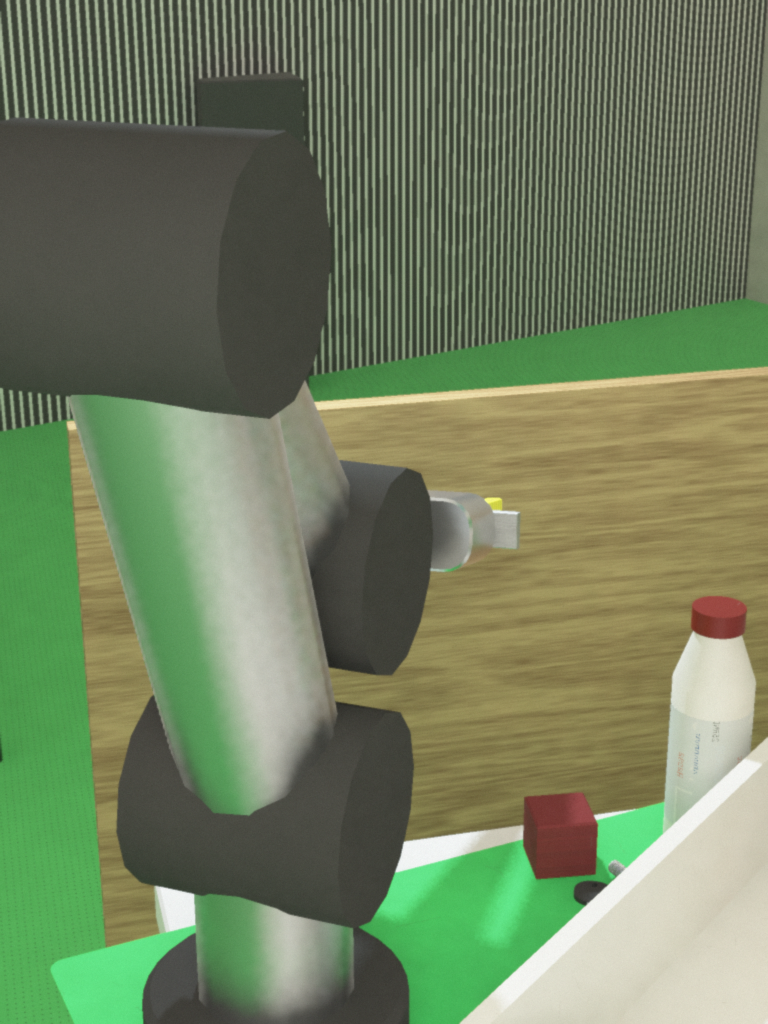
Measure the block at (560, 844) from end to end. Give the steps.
Actual span ~ 4.7 cm
Endpoints: (557, 794), (563, 876)
Span in pixels = sqrt((563 - 557)**2 + (876 - 794)**2) = 82 px
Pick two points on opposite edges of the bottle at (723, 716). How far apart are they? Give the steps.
Actual span ~ 4.5 cm
Endpoints: (670, 713), (752, 719)
Span in pixels = sqrt((752 - 670)**2 + (719 - 713)**2) = 82 px
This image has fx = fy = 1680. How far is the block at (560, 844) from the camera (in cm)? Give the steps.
Depth = focal length * actual span / span in pixels = 1680 * 4.7 / 82 = 96.3 cm
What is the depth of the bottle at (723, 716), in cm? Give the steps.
Depth = focal length * actual span / span in pixels = 1680 * 4.5 / 82 = 92.2 cm
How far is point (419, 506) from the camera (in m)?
0.79
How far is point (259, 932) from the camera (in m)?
0.75
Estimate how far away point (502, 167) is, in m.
4.27
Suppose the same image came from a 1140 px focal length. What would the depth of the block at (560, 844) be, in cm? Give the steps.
Depth = focal length * actual span / span in pixels = 1140 * 4.7 / 82 = 65.3 cm
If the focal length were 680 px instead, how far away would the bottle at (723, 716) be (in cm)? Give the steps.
Depth = focal length * actual span / span in pixels = 680 * 4.5 / 82 = 37.3 cm
